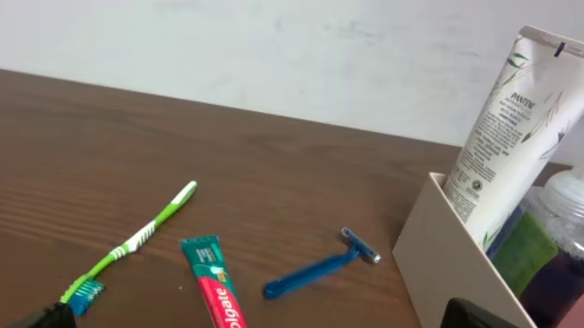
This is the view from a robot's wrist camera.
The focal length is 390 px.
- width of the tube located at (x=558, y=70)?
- 0.054m
